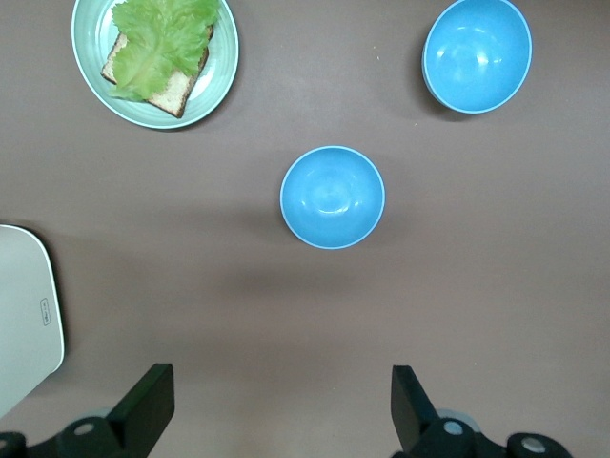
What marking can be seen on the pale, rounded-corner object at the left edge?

It has a small elongated oval outline near its right edge.

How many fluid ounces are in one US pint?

16 fluid ounces

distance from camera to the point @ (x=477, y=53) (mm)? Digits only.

483

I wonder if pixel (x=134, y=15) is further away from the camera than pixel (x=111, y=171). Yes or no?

No.

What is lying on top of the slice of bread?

A leaf of green lettuce is lying on the bread.

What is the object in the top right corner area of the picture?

It is a blue bowl.

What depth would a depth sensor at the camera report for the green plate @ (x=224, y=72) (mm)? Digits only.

475

